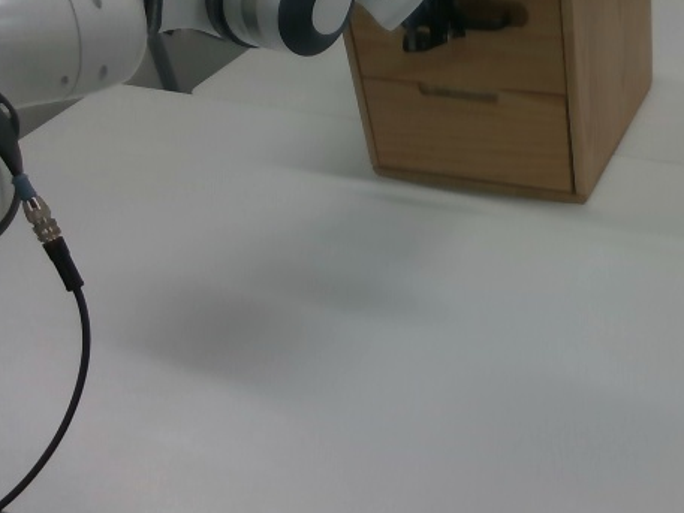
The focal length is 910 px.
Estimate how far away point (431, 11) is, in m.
1.05
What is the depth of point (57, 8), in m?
0.66
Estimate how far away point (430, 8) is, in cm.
104.9
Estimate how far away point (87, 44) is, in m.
0.67
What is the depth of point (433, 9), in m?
1.06
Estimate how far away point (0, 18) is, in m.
0.62
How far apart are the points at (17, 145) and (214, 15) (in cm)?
33.3
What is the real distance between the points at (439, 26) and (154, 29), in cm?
35.5
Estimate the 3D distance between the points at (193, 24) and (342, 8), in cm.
15.4
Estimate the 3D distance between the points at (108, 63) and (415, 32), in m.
0.42
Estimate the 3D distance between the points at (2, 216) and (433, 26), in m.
0.61
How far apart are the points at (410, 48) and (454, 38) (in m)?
0.09
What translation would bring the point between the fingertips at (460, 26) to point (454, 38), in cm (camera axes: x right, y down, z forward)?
-0.7, 1.9, -2.2
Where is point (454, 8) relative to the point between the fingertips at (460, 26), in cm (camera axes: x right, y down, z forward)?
-0.7, -1.6, -3.2
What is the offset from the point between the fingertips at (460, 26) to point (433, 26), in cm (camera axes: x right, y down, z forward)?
-3.2, 0.7, -4.2
